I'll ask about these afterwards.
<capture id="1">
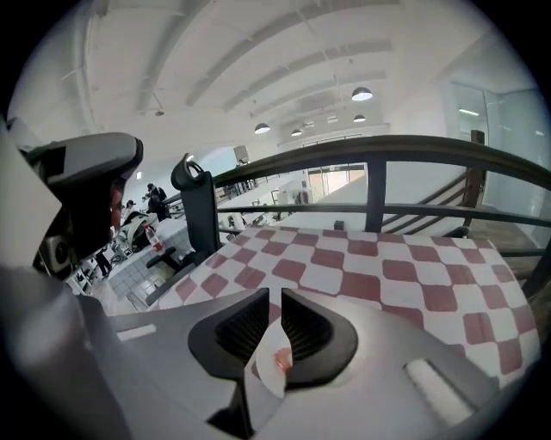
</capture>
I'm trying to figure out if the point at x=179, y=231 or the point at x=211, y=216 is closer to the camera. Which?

point at x=211, y=216

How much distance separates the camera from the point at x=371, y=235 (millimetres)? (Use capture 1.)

341

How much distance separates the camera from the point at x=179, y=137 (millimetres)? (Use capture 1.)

3050

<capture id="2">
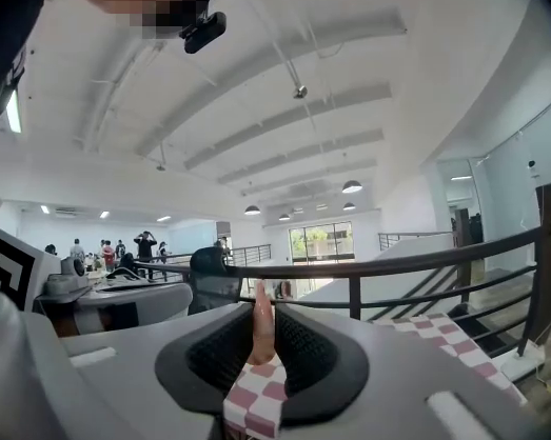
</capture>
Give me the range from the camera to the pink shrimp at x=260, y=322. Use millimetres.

97

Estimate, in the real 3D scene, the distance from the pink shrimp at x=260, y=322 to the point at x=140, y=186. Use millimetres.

5060

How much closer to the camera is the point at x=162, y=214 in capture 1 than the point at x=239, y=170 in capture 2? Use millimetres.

3249

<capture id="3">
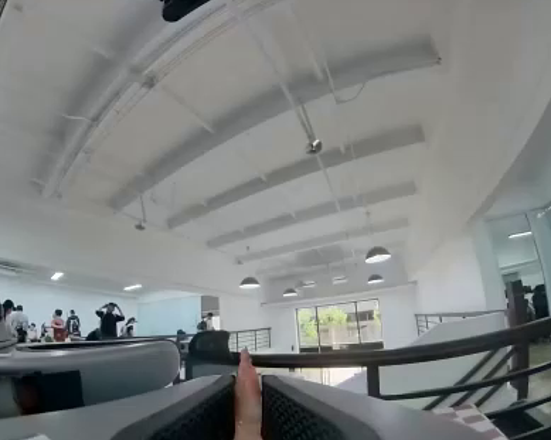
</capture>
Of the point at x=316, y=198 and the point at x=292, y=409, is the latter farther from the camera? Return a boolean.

false

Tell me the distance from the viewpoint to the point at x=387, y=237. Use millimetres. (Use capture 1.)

308

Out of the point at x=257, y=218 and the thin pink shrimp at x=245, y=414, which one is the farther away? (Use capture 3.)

point at x=257, y=218

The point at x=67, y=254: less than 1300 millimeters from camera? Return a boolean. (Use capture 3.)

false

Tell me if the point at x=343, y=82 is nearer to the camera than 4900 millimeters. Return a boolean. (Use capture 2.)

true

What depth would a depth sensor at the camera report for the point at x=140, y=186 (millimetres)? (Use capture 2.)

3460

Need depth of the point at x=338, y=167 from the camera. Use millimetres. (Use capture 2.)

4936

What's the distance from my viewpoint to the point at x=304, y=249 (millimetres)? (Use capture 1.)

381

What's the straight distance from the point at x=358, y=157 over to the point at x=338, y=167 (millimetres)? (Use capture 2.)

711

